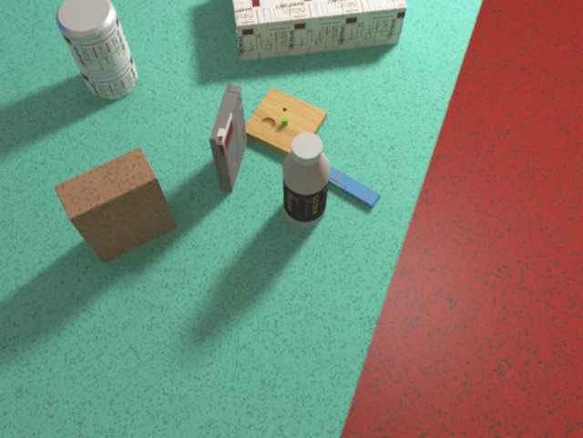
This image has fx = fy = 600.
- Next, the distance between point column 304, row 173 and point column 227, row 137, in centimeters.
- 9.7 cm.
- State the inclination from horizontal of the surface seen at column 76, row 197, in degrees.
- 0 degrees.
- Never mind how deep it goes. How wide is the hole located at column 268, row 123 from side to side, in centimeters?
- 1.8 cm.
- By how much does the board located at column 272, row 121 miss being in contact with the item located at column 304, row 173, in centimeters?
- 3.8 cm.
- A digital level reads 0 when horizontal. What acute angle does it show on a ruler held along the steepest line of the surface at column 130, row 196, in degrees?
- 89 degrees.
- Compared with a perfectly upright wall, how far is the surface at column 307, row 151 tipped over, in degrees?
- 90 degrees.
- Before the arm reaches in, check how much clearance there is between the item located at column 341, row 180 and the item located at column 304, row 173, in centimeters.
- 1.9 cm.
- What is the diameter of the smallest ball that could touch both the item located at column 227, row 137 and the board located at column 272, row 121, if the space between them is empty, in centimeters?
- 0.5 cm.
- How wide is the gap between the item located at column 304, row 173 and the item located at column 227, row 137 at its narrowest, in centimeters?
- 6.4 cm.
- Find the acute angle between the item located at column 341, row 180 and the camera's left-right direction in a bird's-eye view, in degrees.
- 34 degrees.
